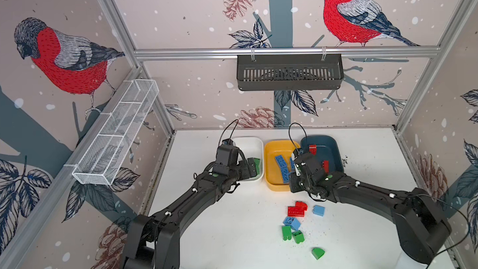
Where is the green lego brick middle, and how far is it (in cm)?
(298, 237), 85.8 cm
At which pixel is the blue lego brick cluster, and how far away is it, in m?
(293, 222), 0.876 m
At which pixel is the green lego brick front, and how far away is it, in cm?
(287, 231), 86.9 cm
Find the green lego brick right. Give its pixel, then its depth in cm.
(318, 252), 82.1 cm
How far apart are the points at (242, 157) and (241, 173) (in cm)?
10.2
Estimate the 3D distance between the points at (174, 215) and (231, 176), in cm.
25.9
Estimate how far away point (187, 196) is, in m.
0.55
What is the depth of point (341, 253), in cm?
84.7
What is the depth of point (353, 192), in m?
0.59
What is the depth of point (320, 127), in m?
1.27
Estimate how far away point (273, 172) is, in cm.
106.5
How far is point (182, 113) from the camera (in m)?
1.20
